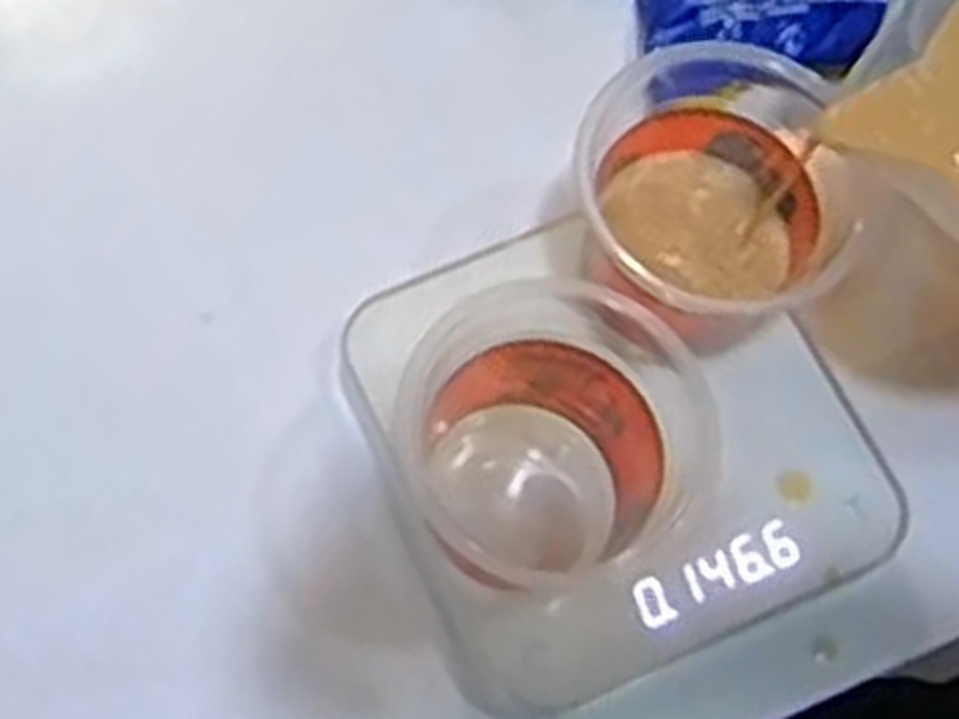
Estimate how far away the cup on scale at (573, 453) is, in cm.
50.9
